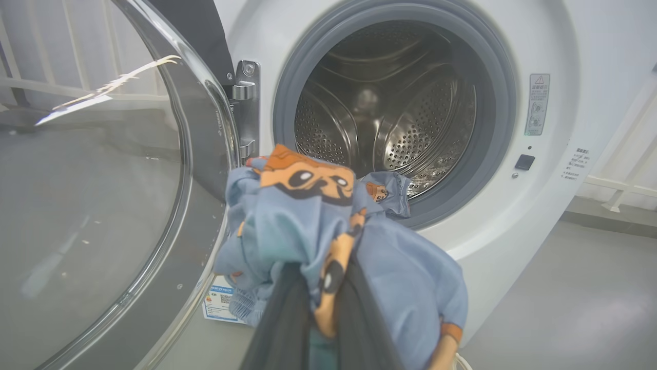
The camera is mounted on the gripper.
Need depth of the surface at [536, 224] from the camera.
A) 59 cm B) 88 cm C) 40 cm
C) 40 cm
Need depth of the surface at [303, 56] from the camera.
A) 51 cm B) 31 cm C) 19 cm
B) 31 cm
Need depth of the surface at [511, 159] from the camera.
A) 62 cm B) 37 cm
B) 37 cm
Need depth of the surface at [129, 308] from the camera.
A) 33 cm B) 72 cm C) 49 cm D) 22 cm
D) 22 cm
